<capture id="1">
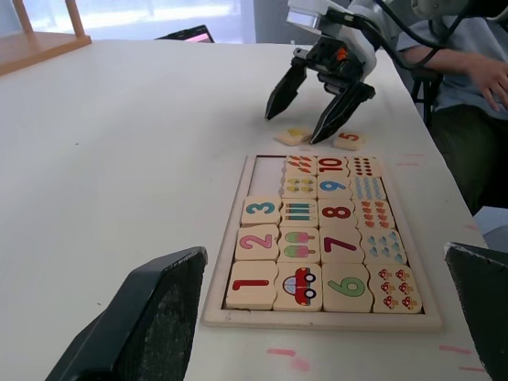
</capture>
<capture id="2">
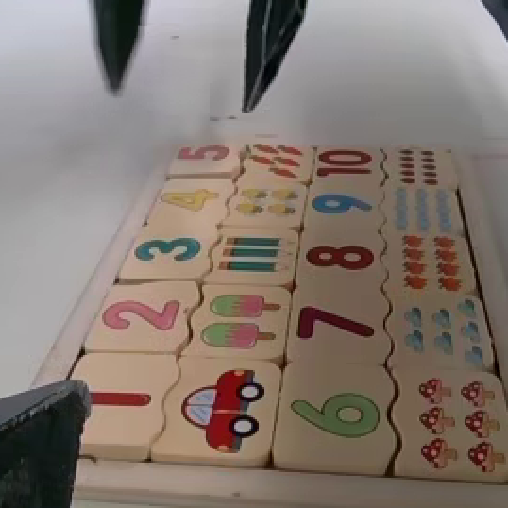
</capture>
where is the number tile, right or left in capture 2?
right
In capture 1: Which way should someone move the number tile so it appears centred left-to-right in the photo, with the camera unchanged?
left
